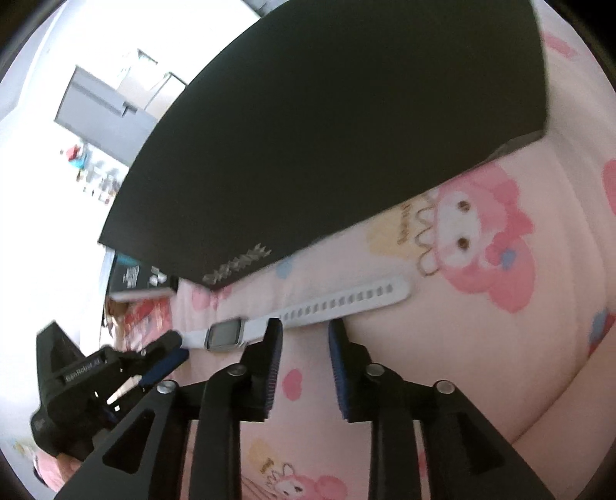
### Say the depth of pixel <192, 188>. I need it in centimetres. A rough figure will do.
Looks like 11 centimetres.

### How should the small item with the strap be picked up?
Grip it gently by the strap so the face doesn't get scratched or squeezed.

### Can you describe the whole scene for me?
A pale watch lies on pink fabric printed with cartoon characters, next to a large, flat black object with lettering near its edge. Two black gripper fingers reach in from the bottom. A bright room with grey cabinets is visible in the background.

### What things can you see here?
Watch, pink cartoon-print fabric, large black object, gripper fingers, grey cabinets

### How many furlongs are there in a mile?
There are 8 furlongs in a mile.

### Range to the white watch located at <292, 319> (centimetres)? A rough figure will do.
Looks like 15 centimetres.

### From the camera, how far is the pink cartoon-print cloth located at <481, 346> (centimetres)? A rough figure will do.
Roughly 8 centimetres from the viewpoint.

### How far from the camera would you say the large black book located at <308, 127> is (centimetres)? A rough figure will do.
9 centimetres or so.

